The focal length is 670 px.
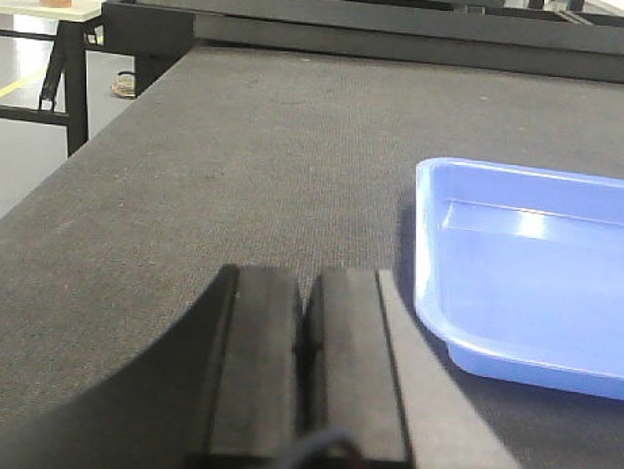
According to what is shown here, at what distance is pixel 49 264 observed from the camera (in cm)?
40.7

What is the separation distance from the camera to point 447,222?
51.8 centimetres

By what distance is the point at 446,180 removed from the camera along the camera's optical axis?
53.5cm

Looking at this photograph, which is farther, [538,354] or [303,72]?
[303,72]

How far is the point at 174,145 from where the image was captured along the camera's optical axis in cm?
61.3

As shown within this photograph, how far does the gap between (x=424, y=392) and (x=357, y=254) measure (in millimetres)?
369

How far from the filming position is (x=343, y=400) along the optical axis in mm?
84

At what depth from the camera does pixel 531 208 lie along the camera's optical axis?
0.54 meters

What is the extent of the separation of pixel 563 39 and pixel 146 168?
68.2cm

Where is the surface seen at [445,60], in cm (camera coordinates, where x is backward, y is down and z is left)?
(-98.0, -25.9, -19.8)

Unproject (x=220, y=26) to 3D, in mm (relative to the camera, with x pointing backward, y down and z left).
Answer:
(-978, -313, 137)

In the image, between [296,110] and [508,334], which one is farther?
[296,110]

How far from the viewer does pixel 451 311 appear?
1.350 ft

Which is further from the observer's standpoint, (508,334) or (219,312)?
(508,334)

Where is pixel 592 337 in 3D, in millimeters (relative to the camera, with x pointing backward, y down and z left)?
(-403, 59, -163)

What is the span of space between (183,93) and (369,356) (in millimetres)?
718

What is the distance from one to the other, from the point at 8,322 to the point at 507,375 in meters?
0.26

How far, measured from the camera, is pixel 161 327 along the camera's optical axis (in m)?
0.37

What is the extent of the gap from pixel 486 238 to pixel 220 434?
1.457ft

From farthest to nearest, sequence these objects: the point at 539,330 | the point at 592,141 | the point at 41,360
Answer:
the point at 592,141, the point at 539,330, the point at 41,360

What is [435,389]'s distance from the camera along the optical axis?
0.09 metres

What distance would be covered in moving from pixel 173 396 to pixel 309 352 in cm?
2.3

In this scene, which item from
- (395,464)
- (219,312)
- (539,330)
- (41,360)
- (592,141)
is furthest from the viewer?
(592,141)
